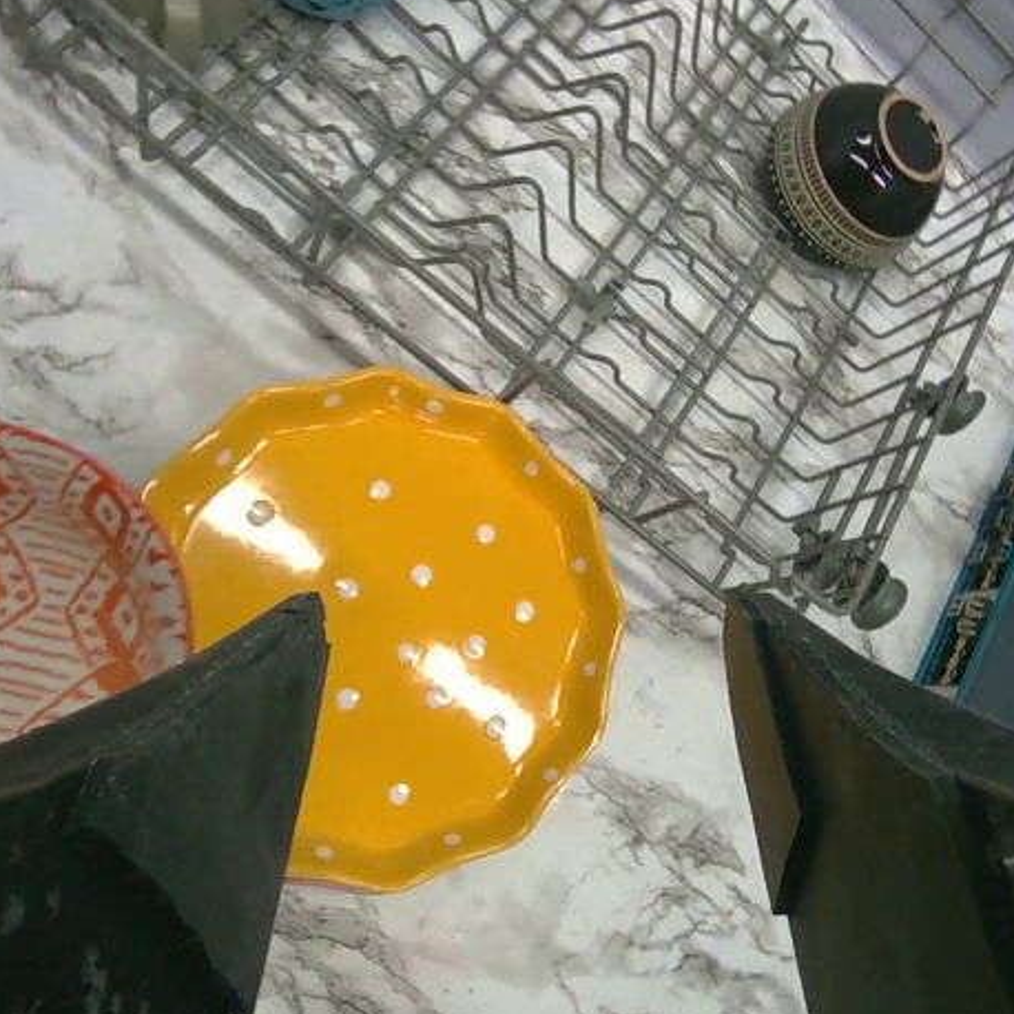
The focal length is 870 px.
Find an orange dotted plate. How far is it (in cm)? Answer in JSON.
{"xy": [388, 494], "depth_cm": 35.3}
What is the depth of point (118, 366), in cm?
36.3
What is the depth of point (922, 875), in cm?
7.4
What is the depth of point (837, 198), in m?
0.487
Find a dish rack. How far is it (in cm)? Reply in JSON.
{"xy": [521, 147], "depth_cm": 45.1}
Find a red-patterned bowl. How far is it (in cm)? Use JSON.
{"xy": [29, 596], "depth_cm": 21.1}
